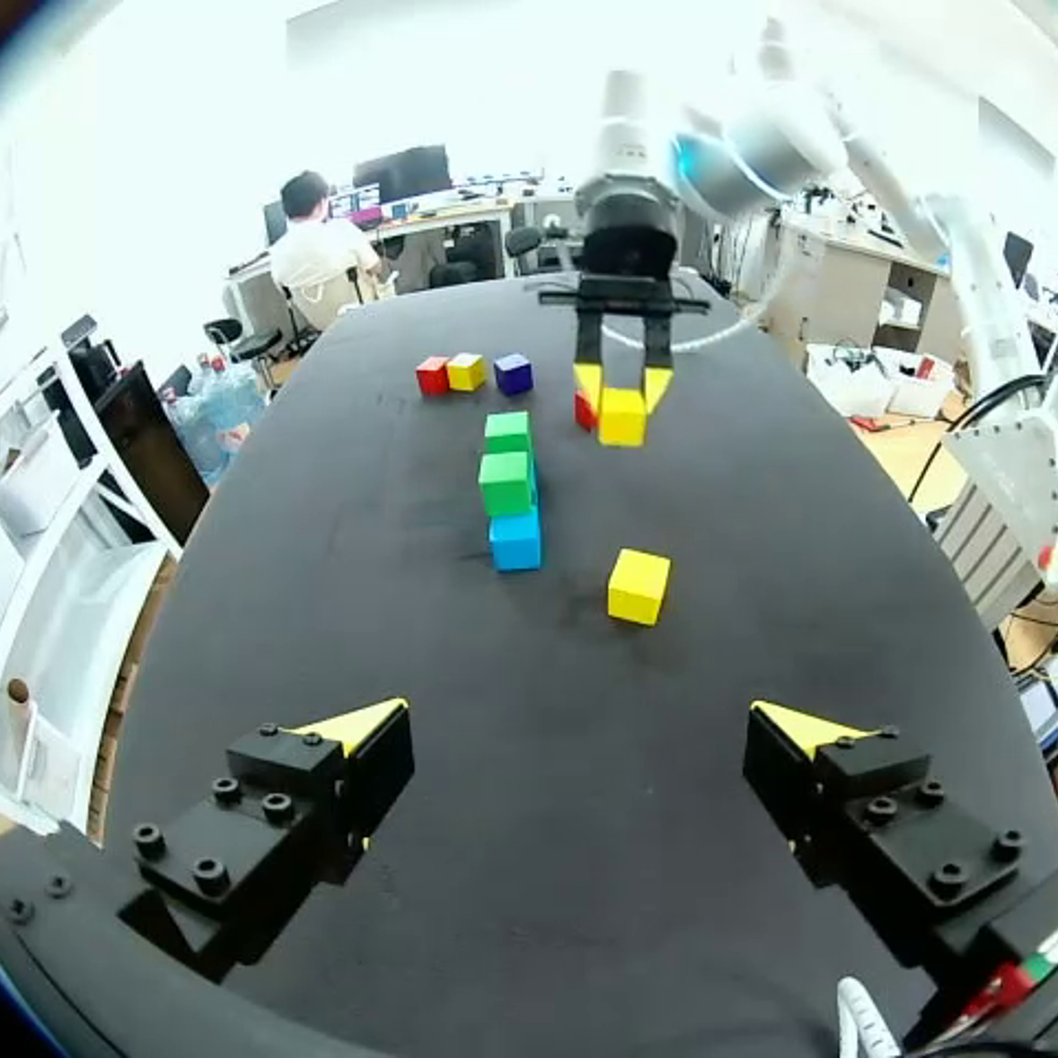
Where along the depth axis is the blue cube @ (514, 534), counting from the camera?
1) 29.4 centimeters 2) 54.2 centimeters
1
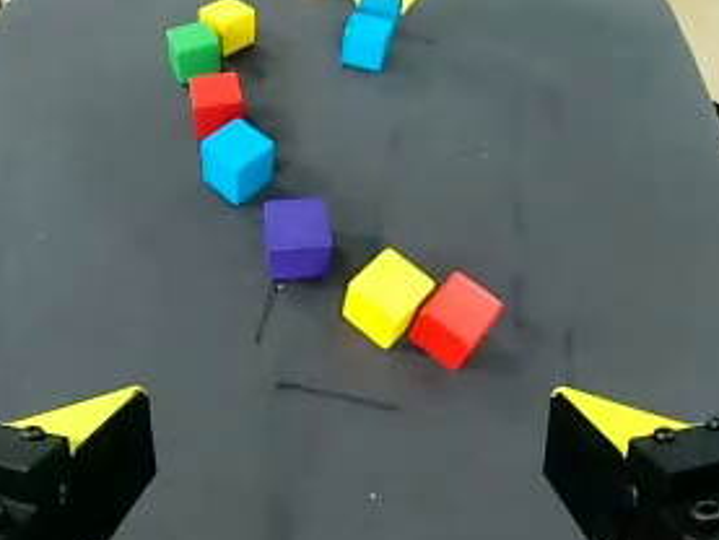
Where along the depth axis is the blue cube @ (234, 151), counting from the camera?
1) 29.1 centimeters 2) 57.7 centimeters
1
